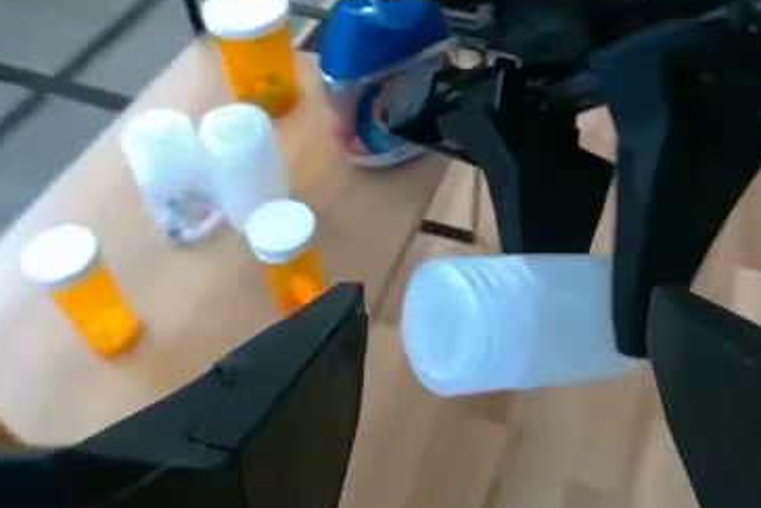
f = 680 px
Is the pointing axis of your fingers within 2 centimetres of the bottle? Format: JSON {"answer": false}
